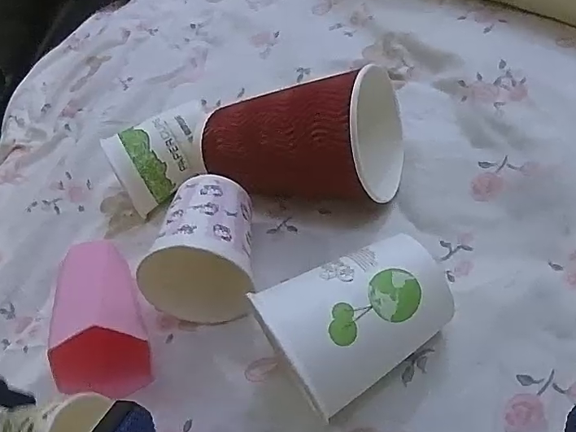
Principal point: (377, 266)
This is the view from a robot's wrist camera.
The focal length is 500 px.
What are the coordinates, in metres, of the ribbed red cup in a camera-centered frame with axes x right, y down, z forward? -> -0.018, -0.070, 0.275
